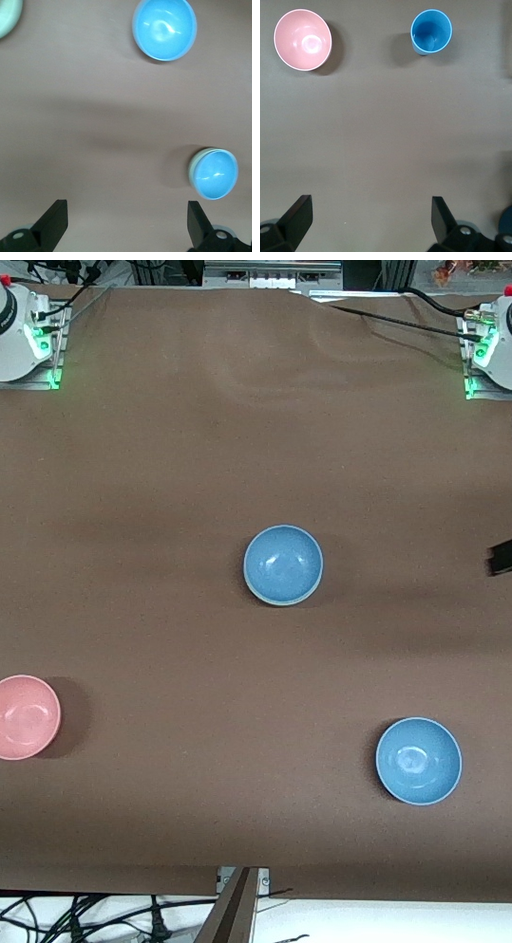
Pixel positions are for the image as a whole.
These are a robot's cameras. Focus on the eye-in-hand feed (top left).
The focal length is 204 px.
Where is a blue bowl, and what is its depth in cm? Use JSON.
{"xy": [214, 175], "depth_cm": 59.6}
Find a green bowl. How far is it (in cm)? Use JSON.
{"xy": [191, 170], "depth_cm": 56.5}
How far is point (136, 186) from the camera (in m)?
0.582
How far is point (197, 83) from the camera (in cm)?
52.9
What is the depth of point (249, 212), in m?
0.693
